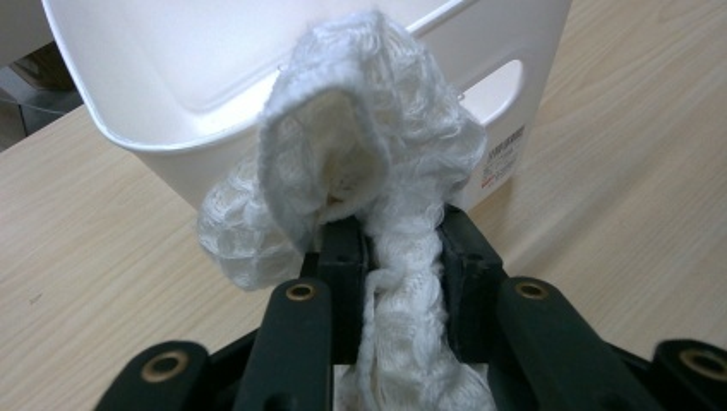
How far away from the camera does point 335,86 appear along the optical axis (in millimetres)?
69

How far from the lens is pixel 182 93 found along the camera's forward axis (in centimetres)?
30.7

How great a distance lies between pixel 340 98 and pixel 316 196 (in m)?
0.024

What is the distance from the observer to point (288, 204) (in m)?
0.084

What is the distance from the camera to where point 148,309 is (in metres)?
0.239

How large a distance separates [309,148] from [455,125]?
0.110 ft

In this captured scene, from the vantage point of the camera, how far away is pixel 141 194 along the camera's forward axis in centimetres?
29.5

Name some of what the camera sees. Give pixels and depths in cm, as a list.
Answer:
- bunched-up white knit cloth (369,172): 8.2 cm

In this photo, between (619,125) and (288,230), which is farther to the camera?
(619,125)

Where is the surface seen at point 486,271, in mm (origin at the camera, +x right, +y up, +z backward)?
(24, -13, -73)

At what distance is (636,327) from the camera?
0.181 m

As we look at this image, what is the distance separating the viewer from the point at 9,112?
1546 millimetres

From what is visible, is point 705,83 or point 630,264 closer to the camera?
point 630,264

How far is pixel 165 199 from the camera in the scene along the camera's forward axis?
0.287 meters

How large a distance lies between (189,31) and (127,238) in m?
0.167

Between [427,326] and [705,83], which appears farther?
[705,83]

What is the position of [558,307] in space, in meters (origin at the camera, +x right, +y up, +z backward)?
(0.034, -0.018, -0.064)

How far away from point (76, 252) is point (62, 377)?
9.2cm
